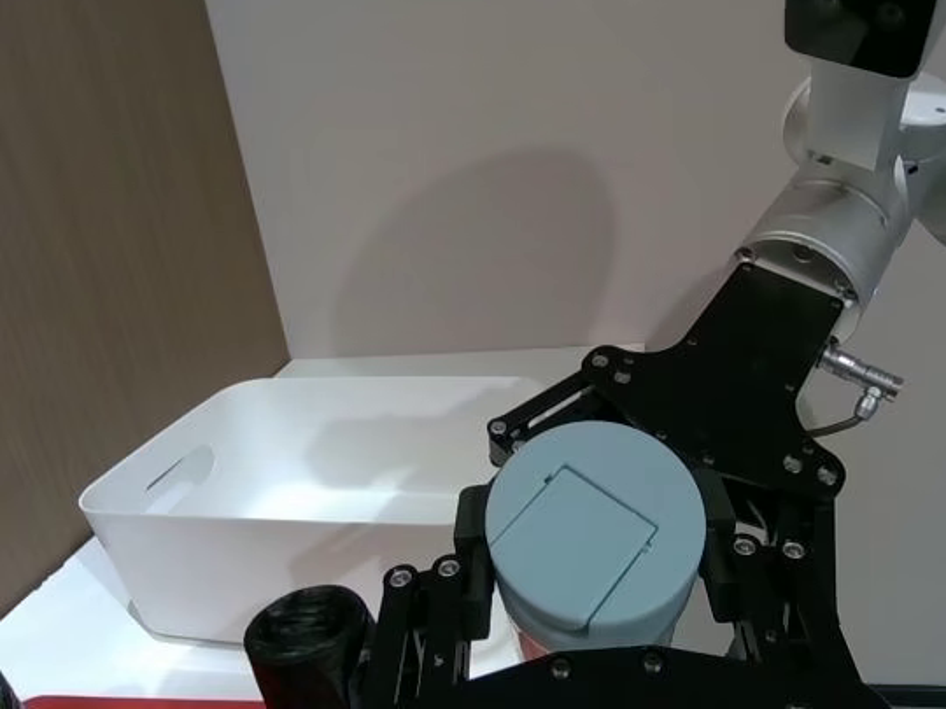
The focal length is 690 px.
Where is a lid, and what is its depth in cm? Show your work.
Location: (593, 508)
Endpoints: (487, 535), (703, 535)
Size in the image = 703 − 487 = 216 px
Real size ≈ 4.8 cm
Distance = focal length × real size ÷ size in the image = 690 × 4.8 ÷ 216 = 15.3 cm
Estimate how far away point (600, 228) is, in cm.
82.7
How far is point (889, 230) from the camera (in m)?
0.29
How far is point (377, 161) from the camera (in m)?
0.83
